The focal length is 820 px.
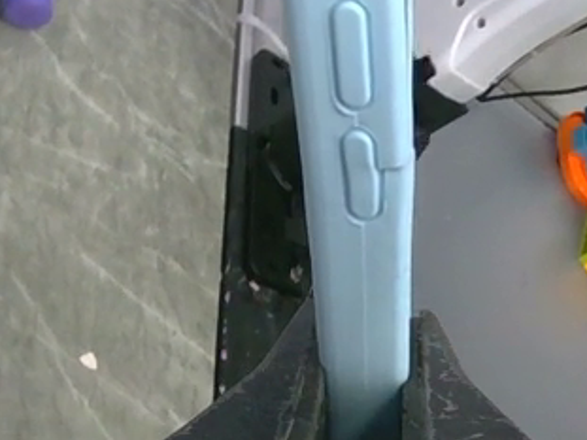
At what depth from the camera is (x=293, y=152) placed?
55.2 cm

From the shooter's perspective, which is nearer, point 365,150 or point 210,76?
point 365,150

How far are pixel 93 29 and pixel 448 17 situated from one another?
0.223 meters

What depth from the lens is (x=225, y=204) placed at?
534 millimetres

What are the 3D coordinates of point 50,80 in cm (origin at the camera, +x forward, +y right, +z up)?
(48.6, -13.5, 7.9)

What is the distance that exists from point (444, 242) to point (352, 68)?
0.612 metres

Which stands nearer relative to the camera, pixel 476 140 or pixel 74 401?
pixel 74 401

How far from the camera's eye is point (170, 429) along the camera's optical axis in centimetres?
42.8

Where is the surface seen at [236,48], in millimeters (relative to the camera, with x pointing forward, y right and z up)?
(620, -40, 128)

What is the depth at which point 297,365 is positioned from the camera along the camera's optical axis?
0.360 ft

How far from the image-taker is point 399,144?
8.8 centimetres

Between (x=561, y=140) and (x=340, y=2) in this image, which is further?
(x=561, y=140)

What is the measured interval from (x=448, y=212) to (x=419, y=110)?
252 millimetres

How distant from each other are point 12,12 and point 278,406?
430mm

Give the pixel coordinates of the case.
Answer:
(344, 51)

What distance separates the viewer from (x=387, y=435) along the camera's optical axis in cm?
10.9

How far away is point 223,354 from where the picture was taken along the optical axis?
47.2 cm

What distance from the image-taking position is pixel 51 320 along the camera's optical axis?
414mm
